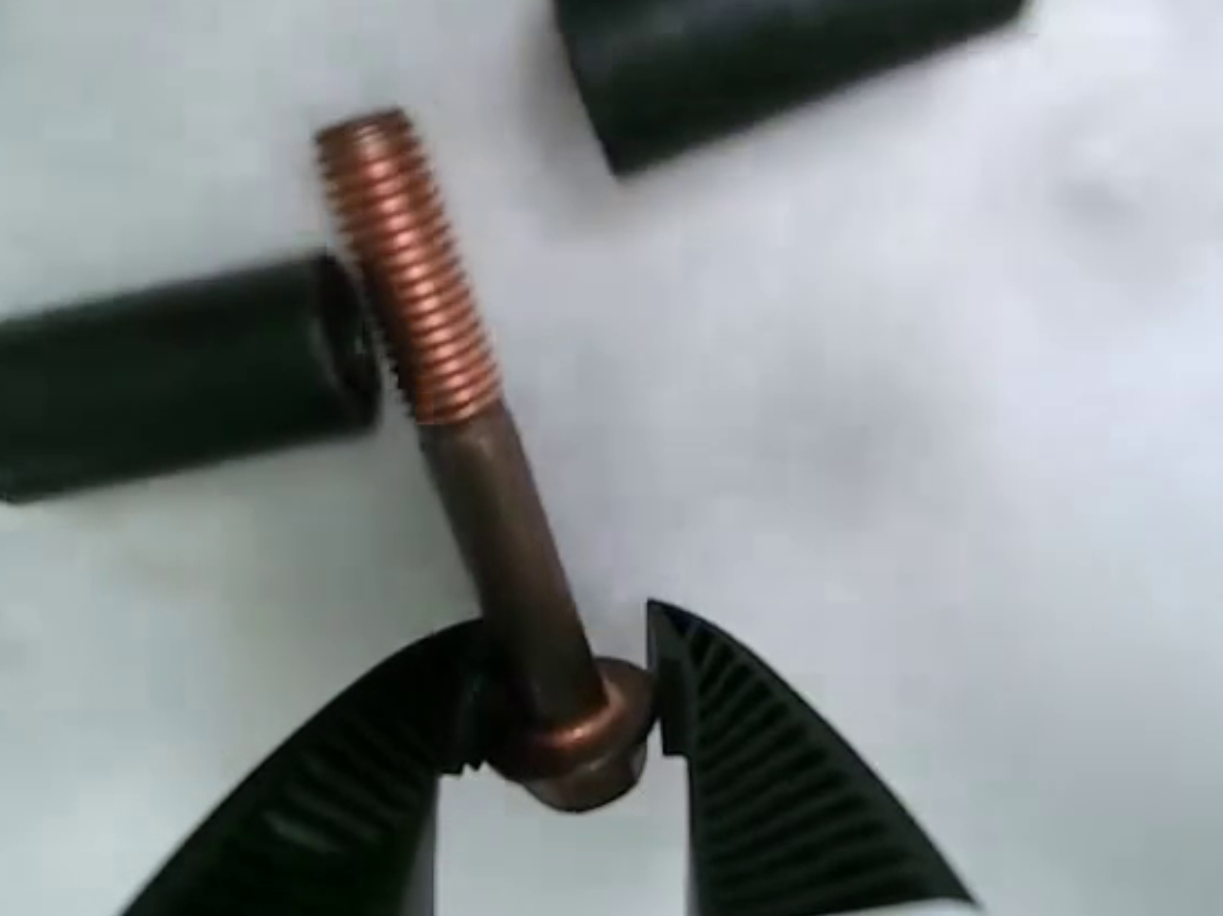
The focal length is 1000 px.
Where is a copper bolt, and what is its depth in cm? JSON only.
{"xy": [468, 430], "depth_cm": 10.5}
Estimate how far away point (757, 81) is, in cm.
8.3
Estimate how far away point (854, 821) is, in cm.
9.1
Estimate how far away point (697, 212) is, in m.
0.104
